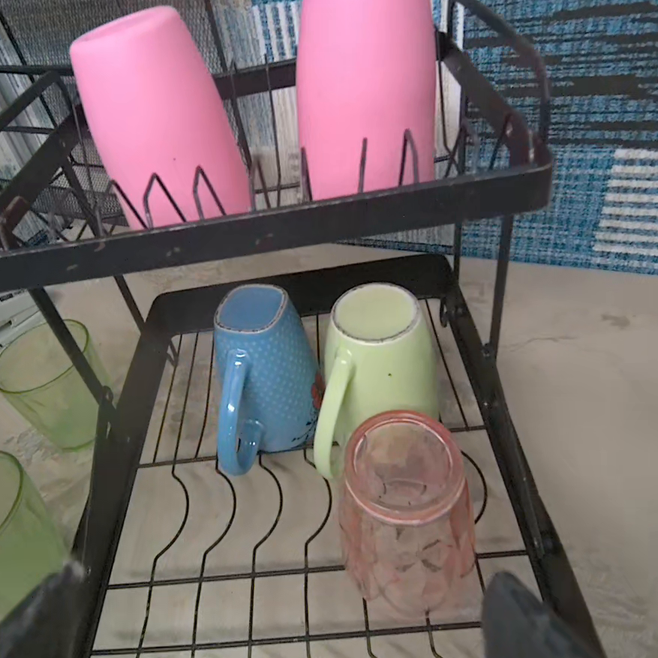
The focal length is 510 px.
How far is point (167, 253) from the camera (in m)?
0.219
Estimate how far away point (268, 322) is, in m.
0.352
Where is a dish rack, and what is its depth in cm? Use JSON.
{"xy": [252, 248], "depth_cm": 21.7}
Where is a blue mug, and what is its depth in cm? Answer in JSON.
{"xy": [267, 376], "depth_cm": 36.4}
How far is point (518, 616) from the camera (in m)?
0.081
